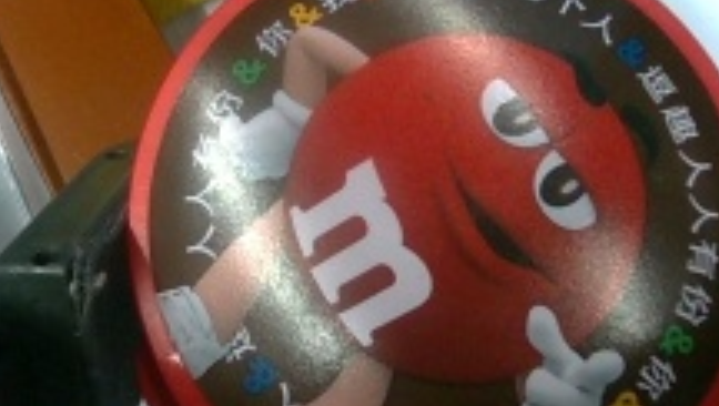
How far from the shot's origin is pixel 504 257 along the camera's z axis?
0.079m

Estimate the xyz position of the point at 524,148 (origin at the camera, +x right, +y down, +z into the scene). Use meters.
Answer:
(0.018, -0.006, 0.080)

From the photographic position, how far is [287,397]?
0.253ft

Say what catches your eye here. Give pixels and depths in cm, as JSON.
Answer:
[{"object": "round candy tin", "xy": [451, 234], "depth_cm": 7.9}]

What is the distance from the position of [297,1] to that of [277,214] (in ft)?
0.079

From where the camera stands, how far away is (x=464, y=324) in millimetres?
78

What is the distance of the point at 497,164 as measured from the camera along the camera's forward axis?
0.262 feet

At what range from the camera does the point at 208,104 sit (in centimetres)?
8.0

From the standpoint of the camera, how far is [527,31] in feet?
0.267

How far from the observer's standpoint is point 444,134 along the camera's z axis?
8.0 centimetres

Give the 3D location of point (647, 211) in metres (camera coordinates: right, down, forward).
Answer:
(0.031, 0.001, 0.080)

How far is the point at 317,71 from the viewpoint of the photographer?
0.265 ft

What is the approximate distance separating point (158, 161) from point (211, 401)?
26 millimetres

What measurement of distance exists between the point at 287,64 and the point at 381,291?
2.7 cm
